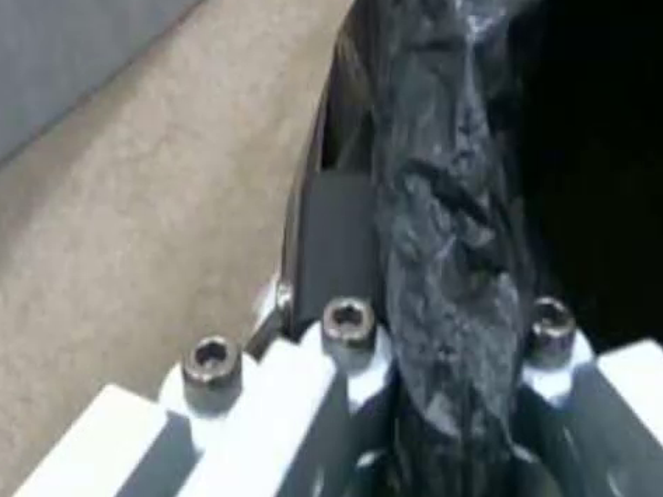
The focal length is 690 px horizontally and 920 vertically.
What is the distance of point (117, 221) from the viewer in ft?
1.865

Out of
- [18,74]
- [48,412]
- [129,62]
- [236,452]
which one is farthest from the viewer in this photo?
[129,62]

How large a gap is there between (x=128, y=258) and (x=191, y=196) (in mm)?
66

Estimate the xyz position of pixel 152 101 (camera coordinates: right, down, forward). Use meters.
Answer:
(-0.166, -0.103, 0.632)

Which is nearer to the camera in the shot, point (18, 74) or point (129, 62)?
point (18, 74)

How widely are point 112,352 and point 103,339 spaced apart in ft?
0.040

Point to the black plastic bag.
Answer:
(453, 77)

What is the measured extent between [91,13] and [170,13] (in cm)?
9.2

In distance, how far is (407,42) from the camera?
114 mm

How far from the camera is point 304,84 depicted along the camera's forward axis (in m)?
0.646

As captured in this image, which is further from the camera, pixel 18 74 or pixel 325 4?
pixel 325 4

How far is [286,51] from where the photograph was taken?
668 millimetres

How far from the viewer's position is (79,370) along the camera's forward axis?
50.6 centimetres

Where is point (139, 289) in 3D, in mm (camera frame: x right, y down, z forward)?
(-149, 23, 539)

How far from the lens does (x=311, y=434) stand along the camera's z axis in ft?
0.278

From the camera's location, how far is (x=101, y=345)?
51.6 cm

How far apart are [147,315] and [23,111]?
0.599 feet

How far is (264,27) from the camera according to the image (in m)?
0.683
